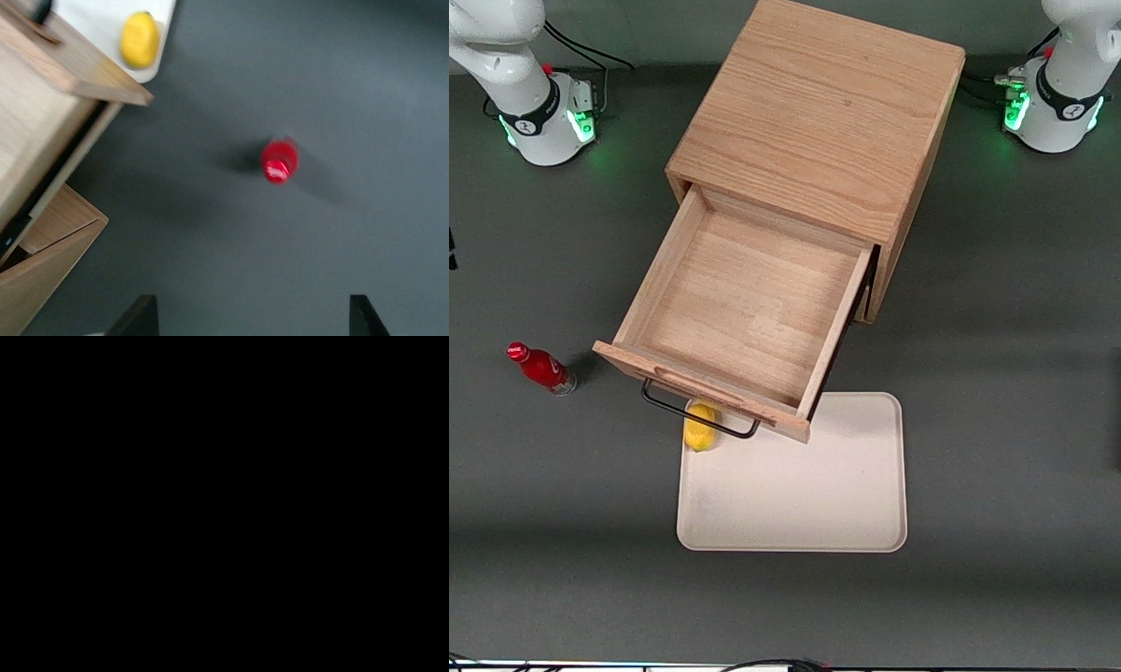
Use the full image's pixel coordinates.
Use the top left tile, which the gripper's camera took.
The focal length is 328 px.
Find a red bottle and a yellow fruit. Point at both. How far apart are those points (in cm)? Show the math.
Red bottle: at (278, 161), depth ≈ 39.0 cm
Yellow fruit: at (140, 38), depth ≈ 48.5 cm
Gap in the image plane ≈ 28.0 cm
Depth gap = 48.5 − 39.0 = 9.5 cm
Distance = √(gap in the image plane² + depth gap²) = √(28.0² + 9.5²) = 29.6 cm
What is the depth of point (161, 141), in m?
0.568
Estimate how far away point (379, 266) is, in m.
0.606
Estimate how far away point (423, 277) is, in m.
0.607
